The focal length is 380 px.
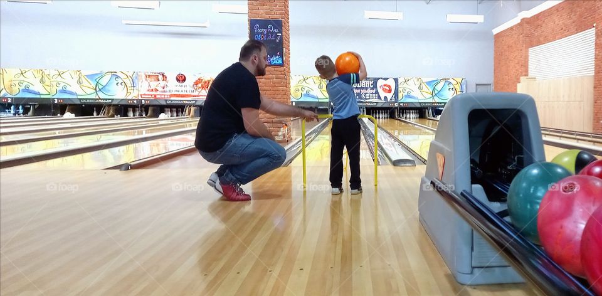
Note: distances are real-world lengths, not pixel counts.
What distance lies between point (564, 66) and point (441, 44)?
10.9ft

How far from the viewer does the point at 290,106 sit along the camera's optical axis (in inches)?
78.7

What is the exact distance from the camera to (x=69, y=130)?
6102mm

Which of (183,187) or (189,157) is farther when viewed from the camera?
(189,157)

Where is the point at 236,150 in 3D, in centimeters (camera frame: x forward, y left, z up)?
(196, 33, -1)

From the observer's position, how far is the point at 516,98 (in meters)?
1.31

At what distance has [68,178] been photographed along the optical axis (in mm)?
2672

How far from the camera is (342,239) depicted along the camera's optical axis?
1.48 meters

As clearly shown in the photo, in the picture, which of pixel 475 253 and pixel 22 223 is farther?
pixel 22 223

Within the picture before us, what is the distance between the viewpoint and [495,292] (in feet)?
3.47

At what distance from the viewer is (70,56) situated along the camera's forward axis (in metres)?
9.42

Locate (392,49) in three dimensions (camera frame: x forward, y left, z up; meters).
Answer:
(10.31, -2.49, 2.68)

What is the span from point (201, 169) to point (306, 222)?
171cm

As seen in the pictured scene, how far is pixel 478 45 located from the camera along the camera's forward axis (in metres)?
10.4

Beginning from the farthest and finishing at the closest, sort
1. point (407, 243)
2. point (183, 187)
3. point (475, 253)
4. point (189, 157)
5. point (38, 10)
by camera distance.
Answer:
1. point (38, 10)
2. point (189, 157)
3. point (183, 187)
4. point (407, 243)
5. point (475, 253)

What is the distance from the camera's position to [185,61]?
396 inches

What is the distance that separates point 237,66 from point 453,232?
4.16ft

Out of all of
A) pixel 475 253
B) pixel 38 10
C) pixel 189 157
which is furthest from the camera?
pixel 38 10

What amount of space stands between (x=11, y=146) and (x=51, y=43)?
6300mm

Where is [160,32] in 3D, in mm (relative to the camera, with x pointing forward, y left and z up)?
(9906, 3692, 3018)

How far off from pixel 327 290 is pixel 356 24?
9862 millimetres

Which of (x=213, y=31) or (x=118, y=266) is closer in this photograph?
(x=118, y=266)

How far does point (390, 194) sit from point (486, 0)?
9.99 m
